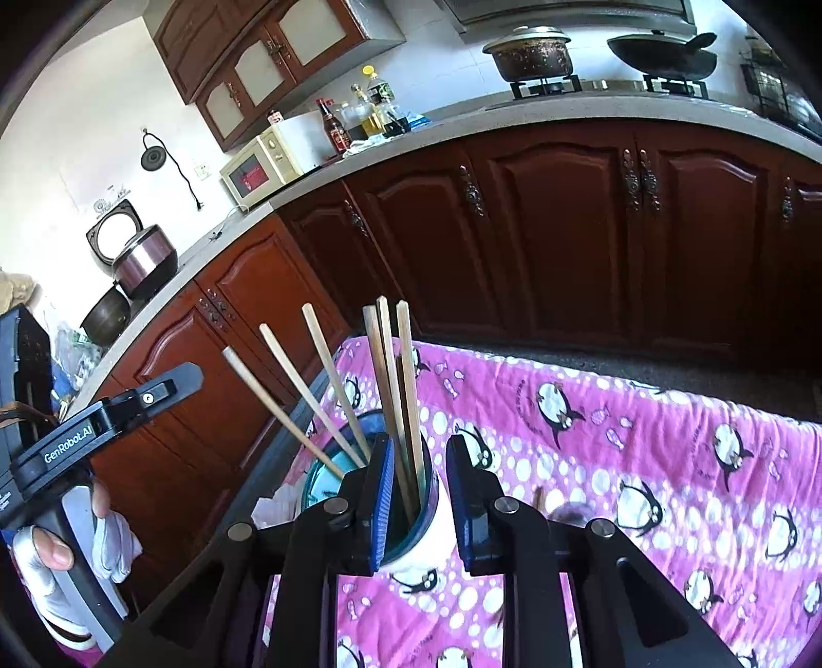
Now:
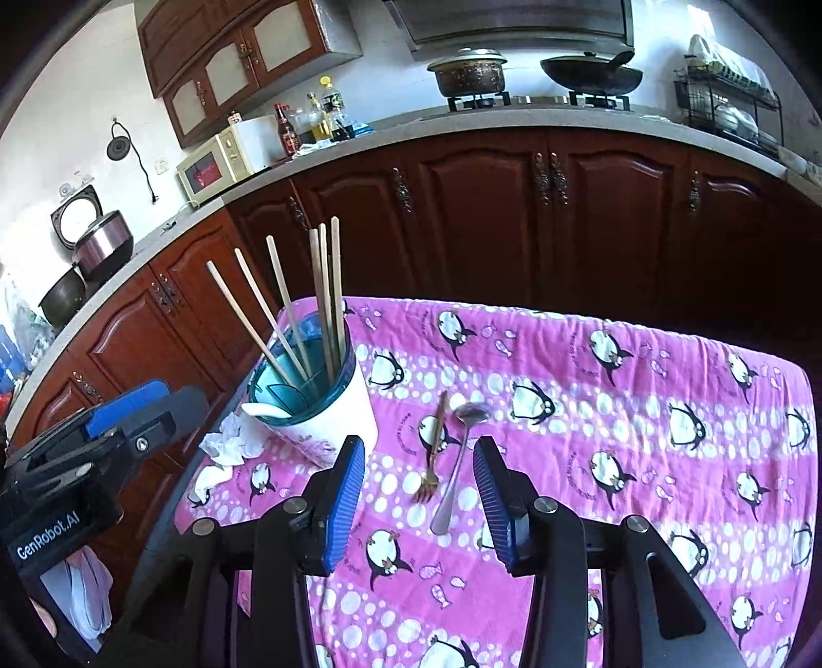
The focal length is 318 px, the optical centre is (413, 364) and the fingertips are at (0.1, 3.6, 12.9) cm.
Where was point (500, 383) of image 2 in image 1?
[606, 482]
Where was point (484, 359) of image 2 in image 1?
[591, 451]
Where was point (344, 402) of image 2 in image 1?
[422, 542]
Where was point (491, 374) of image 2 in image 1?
[597, 469]
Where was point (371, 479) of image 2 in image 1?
[447, 590]
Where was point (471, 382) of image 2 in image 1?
[572, 476]
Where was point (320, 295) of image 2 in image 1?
[387, 400]
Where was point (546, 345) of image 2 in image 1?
[665, 440]
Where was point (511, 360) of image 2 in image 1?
[623, 454]
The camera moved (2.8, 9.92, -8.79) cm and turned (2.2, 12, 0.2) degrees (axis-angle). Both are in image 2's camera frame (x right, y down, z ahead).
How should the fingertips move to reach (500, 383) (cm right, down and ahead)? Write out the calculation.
In image 1: (606, 482)
Lens distortion: too large to triangulate
Depth ≈ 36.4 cm
Right of the camera ≈ 10.2 cm
Down from the camera ≈ 2.2 cm
Offset = (right, down, depth) - fingertips = (10.2, 2.2, 36.4) - (0.1, 3.6, 12.9) = (10.1, -1.4, 23.5) cm
Would the fingertips close on that exact spot? no
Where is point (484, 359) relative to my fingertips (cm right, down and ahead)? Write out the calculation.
In image 1: (591, 451)
Lens distortion: too large to triangulate
Depth ≈ 37.7 cm
Right of the camera ≈ 8.6 cm
Down from the camera ≈ -0.6 cm
Offset = (right, down, depth) - fingertips = (8.6, -0.6, 37.7) - (0.1, 3.6, 12.9) = (8.5, -4.2, 24.8) cm
Would the fingertips close on that exact spot? no
